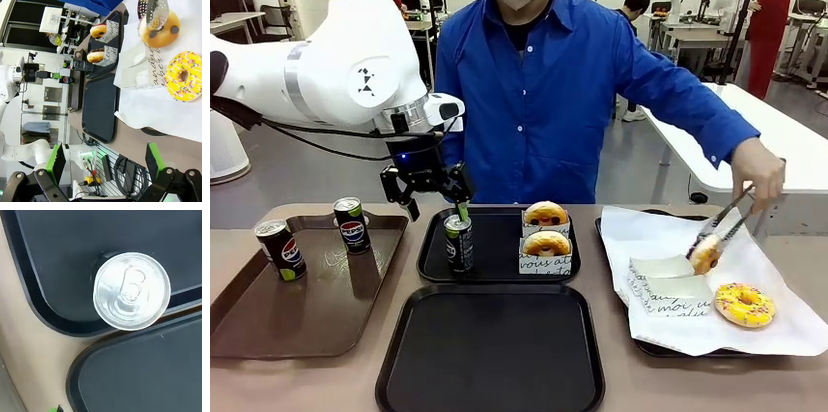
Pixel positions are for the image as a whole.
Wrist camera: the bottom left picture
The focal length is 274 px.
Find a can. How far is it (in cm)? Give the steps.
Location: (132, 289)
Endpoints: (131, 252), (131, 330)
Apparent size = 330 - 252 = 78 px
Actual size ≈ 5.1 cm
Distance from the camera = focal length * actual size / apparent size = 274 * 5.1 / 78 = 17.9 cm
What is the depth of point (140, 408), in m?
0.334
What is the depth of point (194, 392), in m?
0.339
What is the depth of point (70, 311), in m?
0.288
